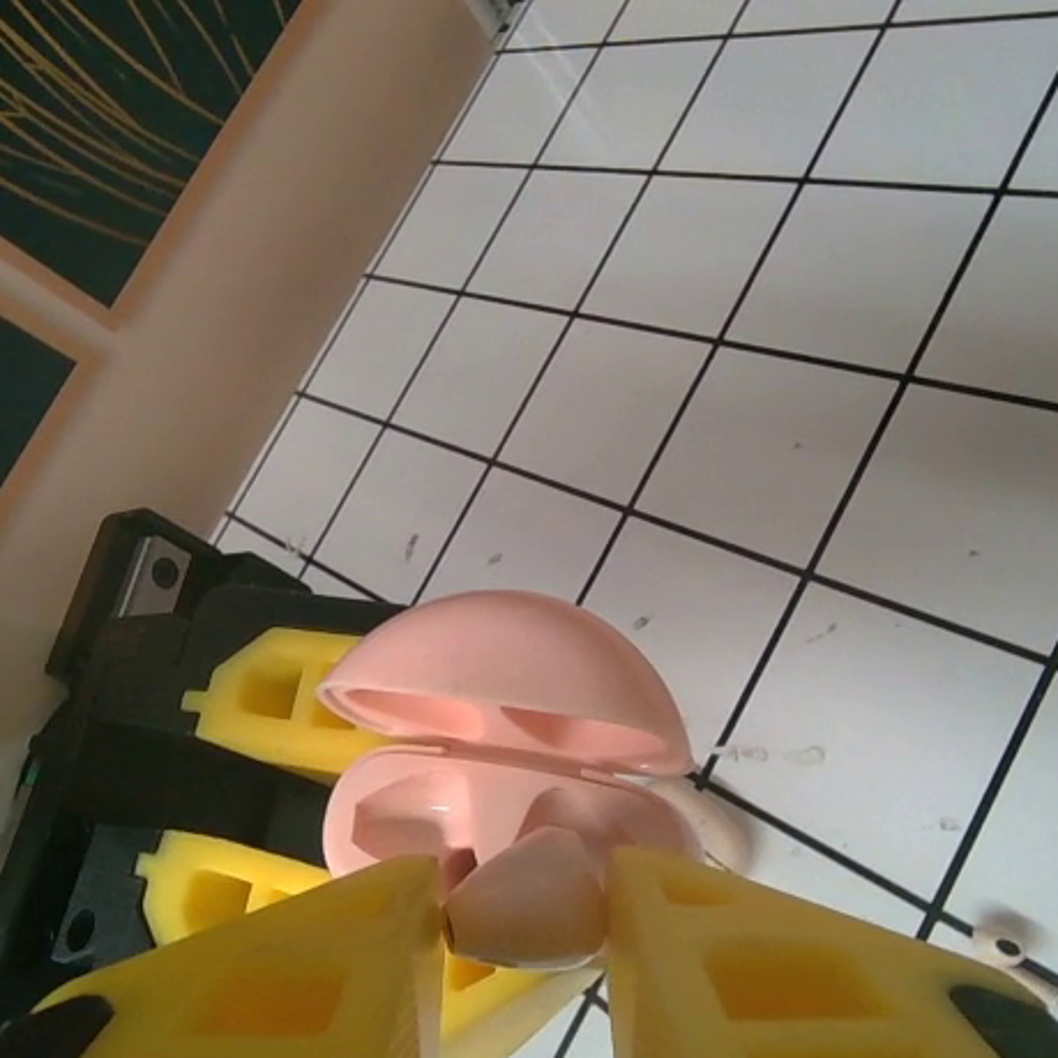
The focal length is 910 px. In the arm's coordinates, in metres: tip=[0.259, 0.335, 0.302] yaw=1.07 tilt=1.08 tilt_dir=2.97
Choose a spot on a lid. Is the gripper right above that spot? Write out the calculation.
Lid: pixel (494, 669)
Spot straight below the gripper: (522, 898)
Offset right in the image ≈ 0.000 m
Offset up in the image ≈ 0.024 m
Image right, in the arm's axes = (cos(yaw), sin(yaw)) = (cos(1.07), sin(1.07)) = (0.480, 0.877)
Image up, in the arm's axes = (-sin(yaw), cos(yaw)) = (-0.877, 0.480)
Move = offset right × image right + offset up × image up = 0.000 × (0.480, 0.877) + 0.024 × (-0.877, 0.480) = (-0.021, 0.012) m
New position = tip + move = (0.259, 0.335) + (-0.021, 0.012) = (0.238, 0.347) m
Length of the move = √((-0.021)² + 0.012²) = 0.024 m
Lined up (within 0.02 m)? 0.024 ≥ 0.02, so no
